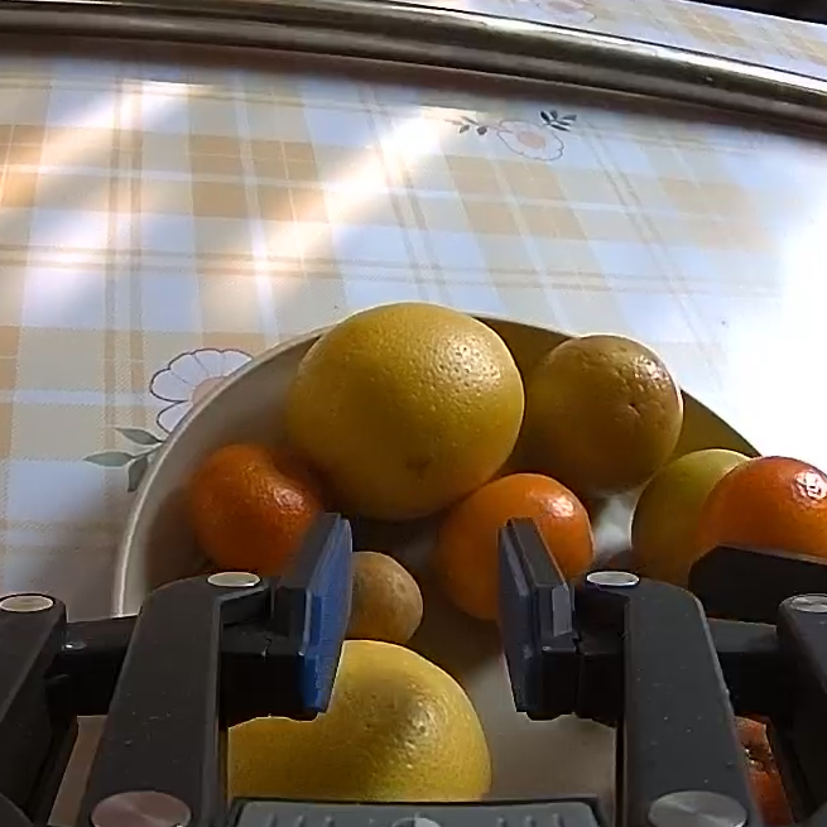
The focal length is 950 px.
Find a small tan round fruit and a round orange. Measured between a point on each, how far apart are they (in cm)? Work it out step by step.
Small tan round fruit: at (600, 397), depth: about 23.8 cm
Round orange: at (467, 544), depth: about 20.5 cm
Offset in the image plane: about 4.6 cm
Depth offset = 23.8 - 20.5 = 3.3 cm
Distance = sqrt(offset in the image plane^2 + depth offset^2) = sqrt(4.6^2 + 3.3^2) = 5.7 cm
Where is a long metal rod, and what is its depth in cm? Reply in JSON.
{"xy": [166, 15], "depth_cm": 35.8}
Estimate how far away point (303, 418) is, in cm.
21.2
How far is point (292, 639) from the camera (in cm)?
10.1
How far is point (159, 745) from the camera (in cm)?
6.9
